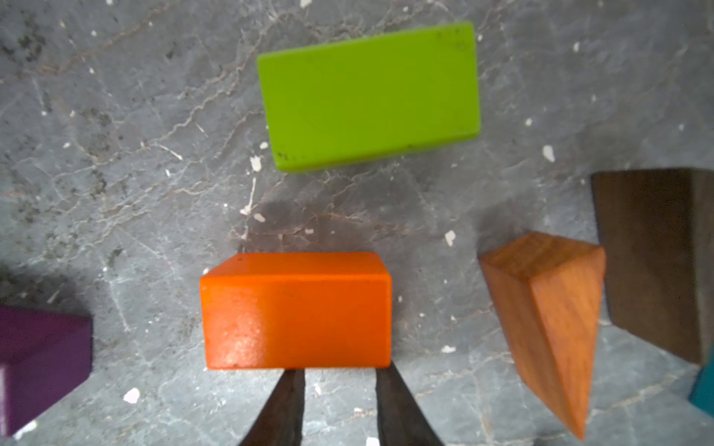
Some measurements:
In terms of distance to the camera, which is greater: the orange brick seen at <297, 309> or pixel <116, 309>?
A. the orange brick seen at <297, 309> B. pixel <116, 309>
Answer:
B.
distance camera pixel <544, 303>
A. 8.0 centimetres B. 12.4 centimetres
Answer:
A.
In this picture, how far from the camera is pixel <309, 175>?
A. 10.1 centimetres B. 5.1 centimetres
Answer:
A.
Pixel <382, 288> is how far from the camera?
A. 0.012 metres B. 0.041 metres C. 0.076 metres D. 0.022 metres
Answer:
C.
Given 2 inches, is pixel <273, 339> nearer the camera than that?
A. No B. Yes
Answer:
A.
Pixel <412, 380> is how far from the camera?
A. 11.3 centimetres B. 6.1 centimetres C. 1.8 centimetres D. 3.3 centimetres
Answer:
A.
